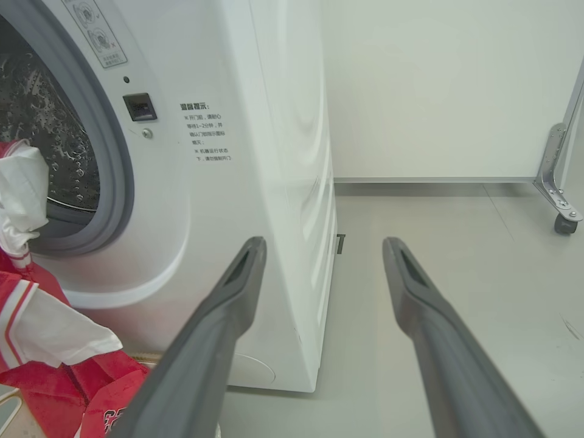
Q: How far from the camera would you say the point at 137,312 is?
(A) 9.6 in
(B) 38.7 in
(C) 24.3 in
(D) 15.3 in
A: D
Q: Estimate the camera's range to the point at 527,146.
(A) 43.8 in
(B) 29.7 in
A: B
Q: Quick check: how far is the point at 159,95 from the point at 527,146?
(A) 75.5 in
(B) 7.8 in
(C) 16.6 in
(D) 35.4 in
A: D
